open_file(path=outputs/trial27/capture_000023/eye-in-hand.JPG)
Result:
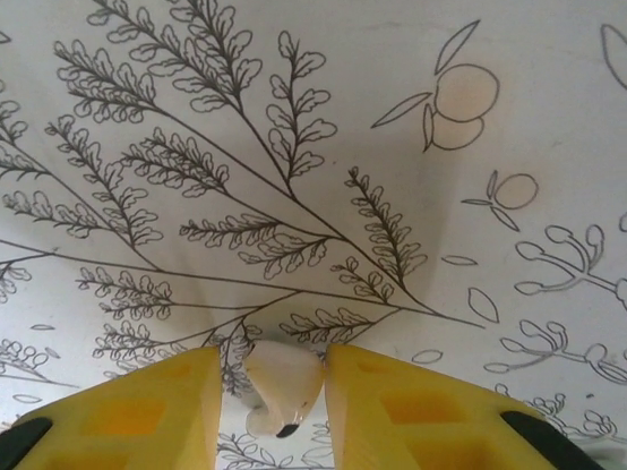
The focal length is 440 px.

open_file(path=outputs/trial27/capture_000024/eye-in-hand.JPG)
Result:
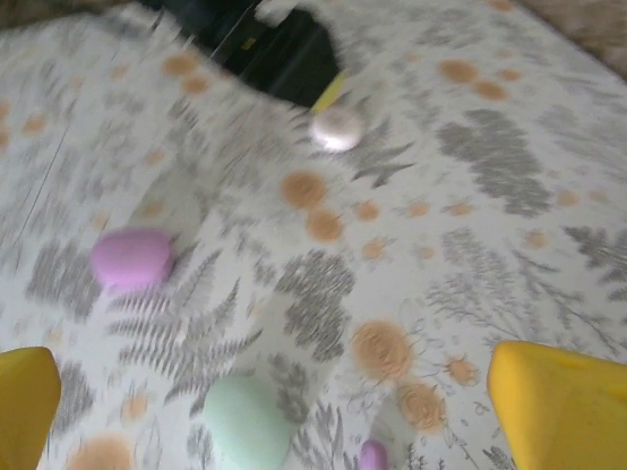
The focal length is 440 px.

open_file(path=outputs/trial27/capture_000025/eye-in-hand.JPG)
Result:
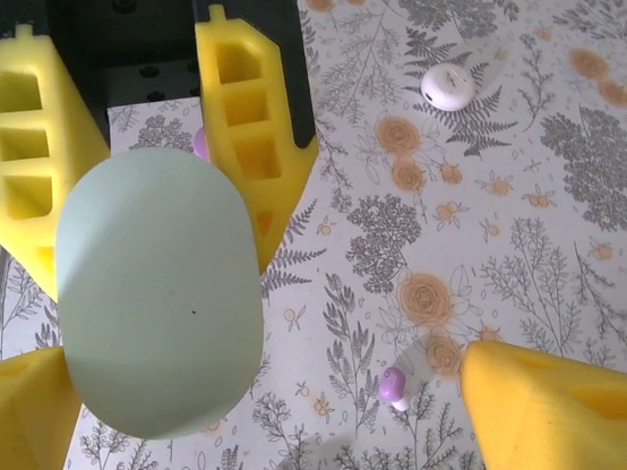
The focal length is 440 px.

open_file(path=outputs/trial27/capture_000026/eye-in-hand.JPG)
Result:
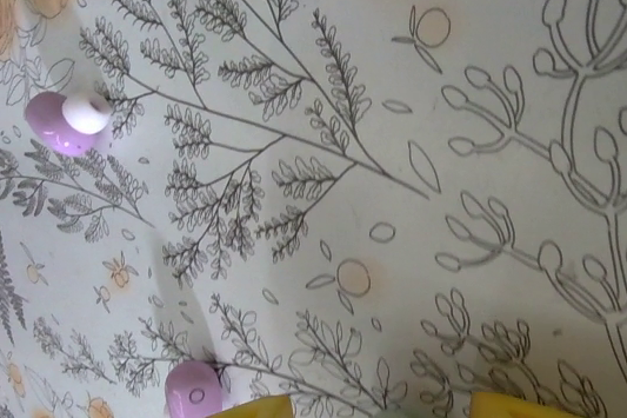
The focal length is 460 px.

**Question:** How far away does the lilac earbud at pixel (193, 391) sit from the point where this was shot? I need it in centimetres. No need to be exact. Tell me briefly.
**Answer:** Relative to the camera, the lilac earbud at pixel (193, 391) sits at a depth of 13cm.

